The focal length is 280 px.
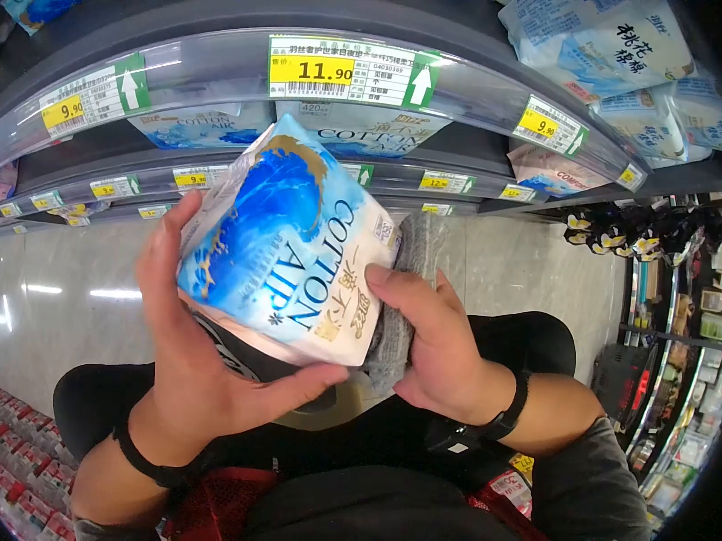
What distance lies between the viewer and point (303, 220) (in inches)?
5.36

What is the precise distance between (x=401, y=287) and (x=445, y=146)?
0.28 m

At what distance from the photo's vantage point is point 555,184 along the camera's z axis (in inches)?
13.93

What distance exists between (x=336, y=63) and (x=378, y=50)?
0.02 meters

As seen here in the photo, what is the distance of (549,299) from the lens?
1.03 m

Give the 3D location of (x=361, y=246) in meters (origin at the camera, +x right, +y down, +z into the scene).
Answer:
(0.000, -0.015, 0.171)

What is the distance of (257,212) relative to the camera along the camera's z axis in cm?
11.7

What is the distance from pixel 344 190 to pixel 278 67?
0.270ft

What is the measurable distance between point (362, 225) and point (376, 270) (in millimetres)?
30

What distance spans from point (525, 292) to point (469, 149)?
2.683ft

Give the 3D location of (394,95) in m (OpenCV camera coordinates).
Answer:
(0.021, -0.100, 0.135)

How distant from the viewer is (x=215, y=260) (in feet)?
0.34

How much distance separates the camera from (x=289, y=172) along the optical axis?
5.25 inches

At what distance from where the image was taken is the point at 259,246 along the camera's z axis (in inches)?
4.64

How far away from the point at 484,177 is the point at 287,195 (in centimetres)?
36.6

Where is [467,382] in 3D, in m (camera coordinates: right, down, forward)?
(0.077, 0.079, 0.176)

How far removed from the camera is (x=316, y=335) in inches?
5.61

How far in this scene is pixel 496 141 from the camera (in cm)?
37.1
